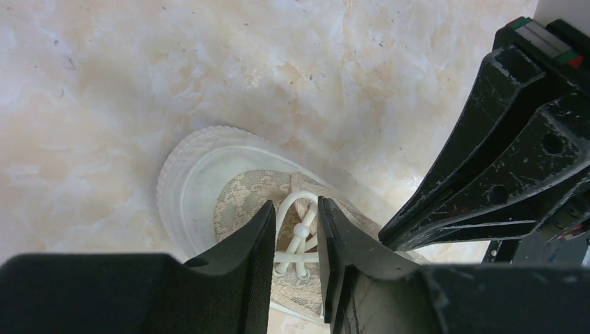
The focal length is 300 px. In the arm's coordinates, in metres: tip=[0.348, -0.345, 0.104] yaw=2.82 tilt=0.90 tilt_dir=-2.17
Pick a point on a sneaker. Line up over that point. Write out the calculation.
Sneaker: at (228, 172)
Going straight down, the gripper lands at: (263, 191)
Error right in the image ≈ -0.032 m
Error up in the image ≈ 0.016 m
Image right, in the arm's axes = (cos(yaw), sin(yaw)) = (cos(2.82), sin(2.82)) = (-0.949, 0.316)
Image up, in the arm's axes = (-sin(yaw), cos(yaw)) = (-0.316, -0.949)
Move = error right * image right + error up * image up = -0.032 * (-0.949, 0.316) + 0.016 * (-0.316, -0.949) = (0.025, -0.025) m
New position = tip + move = (0.348, -0.345) + (0.025, -0.025) = (0.373, -0.370) m
Length of the move = sqrt(0.025^2 + (-0.025)^2) = 0.035 m
Lined up to begin with (within 0.02 m)? 0.035 >= 0.02, so no
